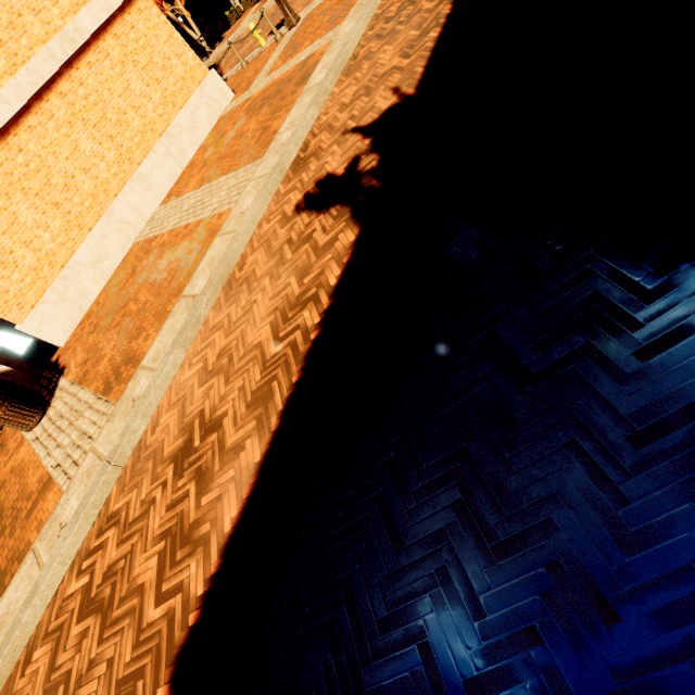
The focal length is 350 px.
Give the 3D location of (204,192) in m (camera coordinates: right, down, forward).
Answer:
(-3.17, -3.44, 7.71)

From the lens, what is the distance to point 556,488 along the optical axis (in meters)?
1.79

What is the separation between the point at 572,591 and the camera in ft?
5.16

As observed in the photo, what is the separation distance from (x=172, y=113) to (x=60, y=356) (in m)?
7.46

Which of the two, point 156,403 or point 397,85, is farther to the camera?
point 397,85

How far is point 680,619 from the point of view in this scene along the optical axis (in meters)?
1.37

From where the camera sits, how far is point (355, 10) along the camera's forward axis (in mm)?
7848

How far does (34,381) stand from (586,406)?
1050cm

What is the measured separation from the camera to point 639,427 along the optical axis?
1716mm

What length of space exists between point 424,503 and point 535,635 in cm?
76

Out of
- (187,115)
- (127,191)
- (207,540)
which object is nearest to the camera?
(207,540)

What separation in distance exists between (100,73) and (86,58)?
35cm

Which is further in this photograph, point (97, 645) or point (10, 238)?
point (10, 238)

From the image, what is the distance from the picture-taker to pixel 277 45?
1140cm

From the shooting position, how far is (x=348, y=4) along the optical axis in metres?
8.70

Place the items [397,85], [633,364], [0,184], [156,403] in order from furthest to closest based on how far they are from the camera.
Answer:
[0,184] → [397,85] → [156,403] → [633,364]

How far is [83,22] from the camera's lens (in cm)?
834

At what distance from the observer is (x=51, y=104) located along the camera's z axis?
26.5ft

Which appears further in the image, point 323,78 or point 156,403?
point 323,78

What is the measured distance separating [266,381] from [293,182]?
359cm

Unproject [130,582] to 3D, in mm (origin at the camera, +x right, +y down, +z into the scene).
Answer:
(-2030, 2203, 3256)

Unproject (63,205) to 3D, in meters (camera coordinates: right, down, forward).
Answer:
(-6.84, -3.41, 8.37)

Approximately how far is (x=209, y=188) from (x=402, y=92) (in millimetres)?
4738
